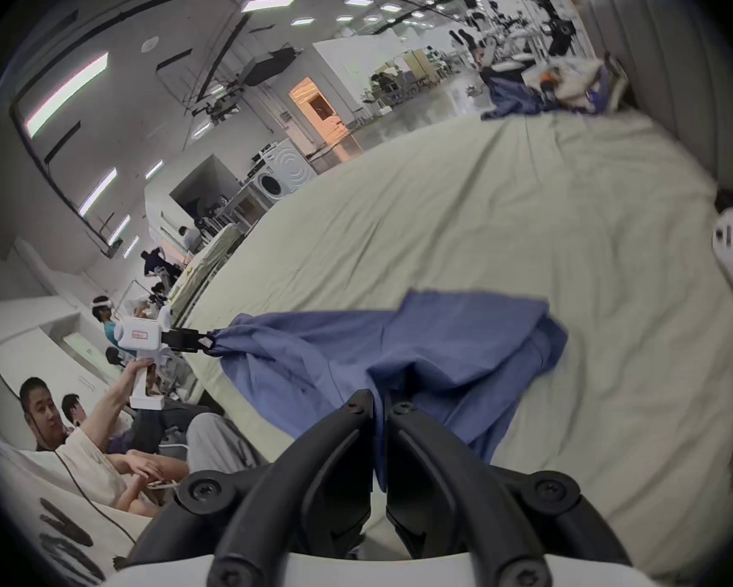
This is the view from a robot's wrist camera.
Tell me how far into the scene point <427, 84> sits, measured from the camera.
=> 480.4 cm
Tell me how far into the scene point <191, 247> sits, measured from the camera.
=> 403.9 cm
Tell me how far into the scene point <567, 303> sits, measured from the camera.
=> 18.2 cm
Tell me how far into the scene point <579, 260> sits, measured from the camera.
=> 19.5 cm
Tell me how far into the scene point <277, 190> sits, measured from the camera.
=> 313.5 cm
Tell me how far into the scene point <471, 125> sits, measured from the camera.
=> 61.1 cm
